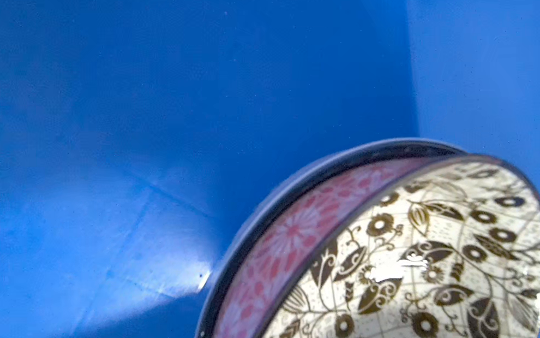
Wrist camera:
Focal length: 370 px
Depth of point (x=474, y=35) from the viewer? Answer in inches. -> 4.7
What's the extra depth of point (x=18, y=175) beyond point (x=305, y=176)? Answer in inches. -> 1.5
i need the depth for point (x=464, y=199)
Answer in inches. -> 4.4
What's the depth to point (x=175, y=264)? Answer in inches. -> 6.0
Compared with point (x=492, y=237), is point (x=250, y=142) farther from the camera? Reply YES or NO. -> YES
